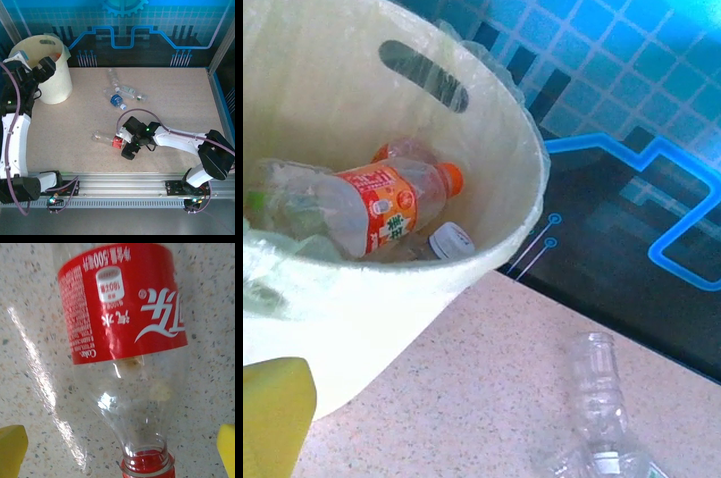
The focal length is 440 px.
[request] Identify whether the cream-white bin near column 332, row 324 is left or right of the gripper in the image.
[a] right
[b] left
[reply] [b] left
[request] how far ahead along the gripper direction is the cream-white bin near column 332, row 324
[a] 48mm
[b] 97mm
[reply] [b] 97mm
